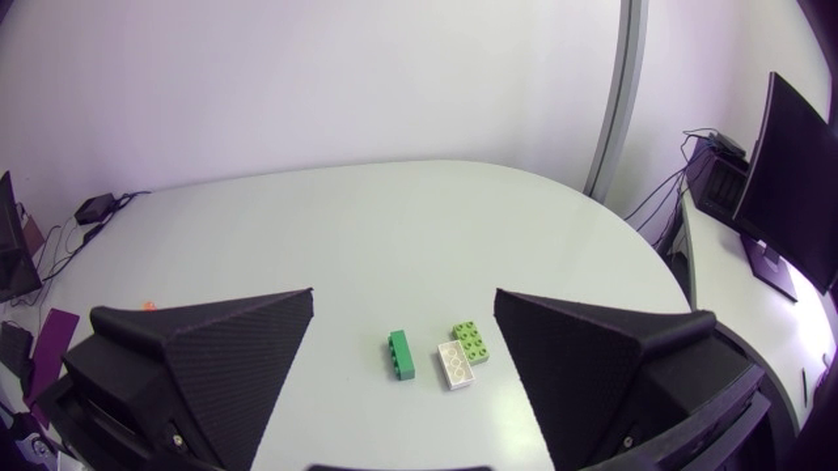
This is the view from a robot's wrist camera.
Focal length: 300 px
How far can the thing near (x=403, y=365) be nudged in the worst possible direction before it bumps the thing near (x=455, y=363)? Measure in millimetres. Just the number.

36

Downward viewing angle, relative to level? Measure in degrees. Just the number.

41

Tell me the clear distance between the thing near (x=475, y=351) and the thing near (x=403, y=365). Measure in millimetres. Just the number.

69

